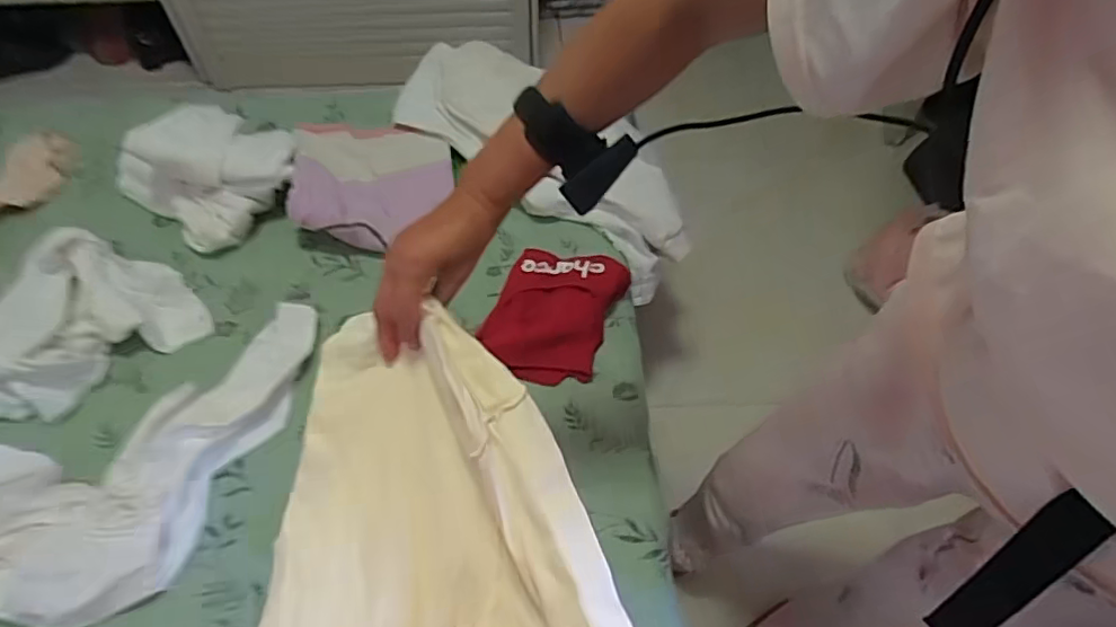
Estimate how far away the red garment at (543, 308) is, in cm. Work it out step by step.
Endpoints: (596, 255), (544, 386)
Physical size ≈ 21.3 cm
Size in the image = sqrt((596 - 544)^2 + (386 - 255)^2) = 141 px
Focal length ≈ 640 px
Depth = focal length * physical size / size in the image = 640 * 21.3 / 141 = 96.7 cm
